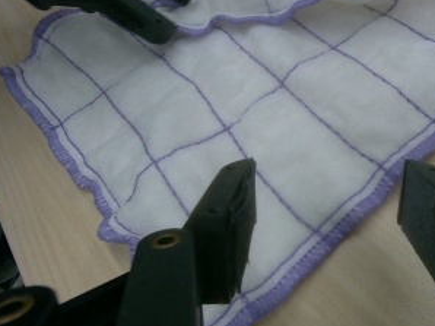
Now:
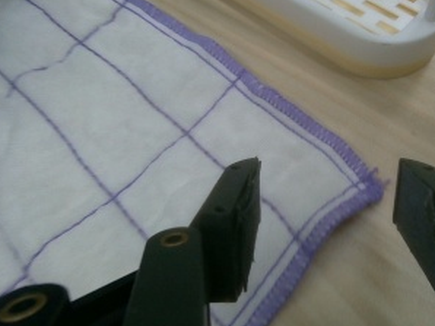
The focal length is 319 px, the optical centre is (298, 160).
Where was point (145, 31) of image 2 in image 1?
out of view
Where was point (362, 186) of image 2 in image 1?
out of view
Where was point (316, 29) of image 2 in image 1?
out of view
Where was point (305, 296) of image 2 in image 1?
out of view
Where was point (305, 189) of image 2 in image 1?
out of view
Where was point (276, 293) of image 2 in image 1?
out of view
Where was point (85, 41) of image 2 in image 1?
out of view
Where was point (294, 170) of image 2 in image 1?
out of view
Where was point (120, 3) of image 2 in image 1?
out of view
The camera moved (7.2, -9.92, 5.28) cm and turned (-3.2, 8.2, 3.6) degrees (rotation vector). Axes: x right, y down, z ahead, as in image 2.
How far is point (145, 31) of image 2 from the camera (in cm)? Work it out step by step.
In image 1: out of view, so can't triangulate
Estimated depth ≈ 19.3 cm
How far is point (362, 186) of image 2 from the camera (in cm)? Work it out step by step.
In image 1: out of view, so can't triangulate
Estimated depth ≈ 14.3 cm
